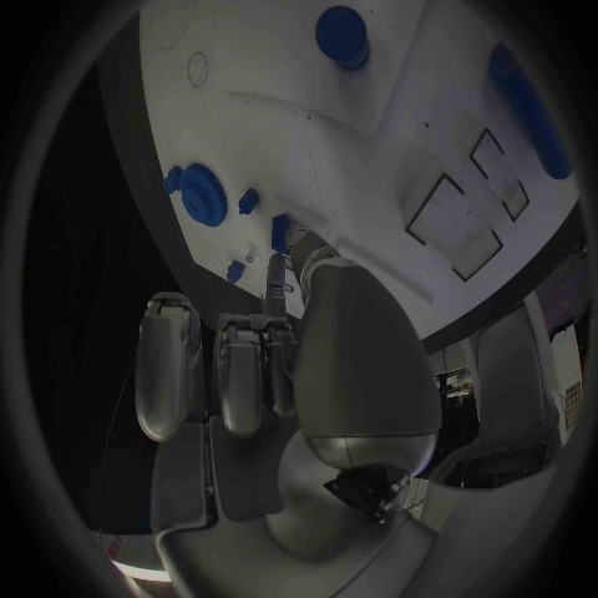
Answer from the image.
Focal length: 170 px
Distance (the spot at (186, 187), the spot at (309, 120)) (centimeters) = 14
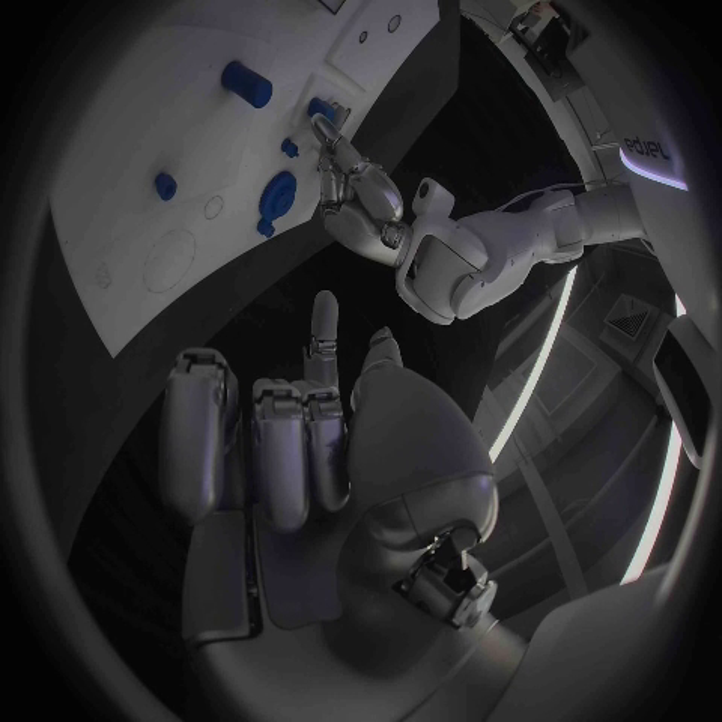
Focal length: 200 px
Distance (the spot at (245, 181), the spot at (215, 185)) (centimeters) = 6
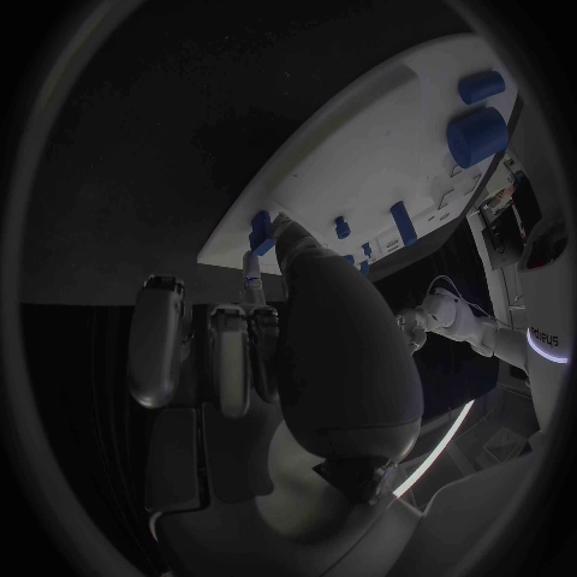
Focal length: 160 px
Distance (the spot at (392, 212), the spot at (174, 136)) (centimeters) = 20
